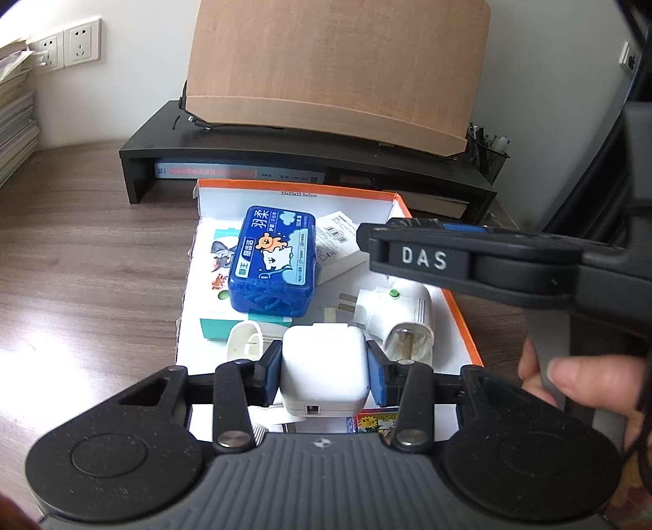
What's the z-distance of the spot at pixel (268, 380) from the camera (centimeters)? 10.6 cm
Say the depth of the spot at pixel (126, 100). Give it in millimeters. 385 mm
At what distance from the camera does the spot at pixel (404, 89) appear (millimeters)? 336 mm
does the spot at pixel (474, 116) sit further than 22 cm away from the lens yes
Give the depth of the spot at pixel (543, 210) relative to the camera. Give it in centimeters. 69.3 cm
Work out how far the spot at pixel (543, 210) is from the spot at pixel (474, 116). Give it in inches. 16.1 in
